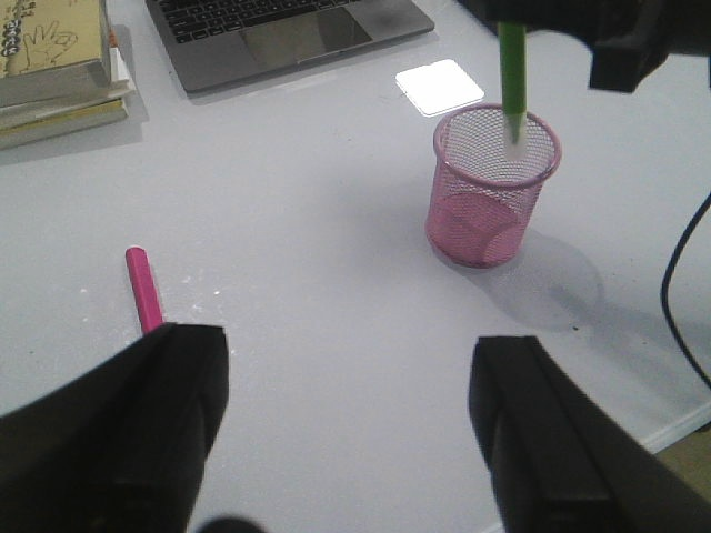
> Tell me the distance from the camera to pixel [270, 485]. [inches]
~13.3 inches
> Does pixel [30, 240] sit beyond the 9 inches mark from the camera?
Yes
> Judging by depth only, is pixel [362, 476] nearer to the viewer than pixel [544, 368]?
No
> How far does the camera sit from pixel [654, 384], in inches?
~14.9 inches
> Is it pixel [609, 494] or pixel [663, 158] that's farther from the camera?
Pixel [663, 158]
> How far is it from pixel [270, 485] over to pixel [663, 158], in inches?
~17.7 inches
> Calculate the distance from pixel [654, 384] to pixel [544, 368]. [inches]
~13.2 inches
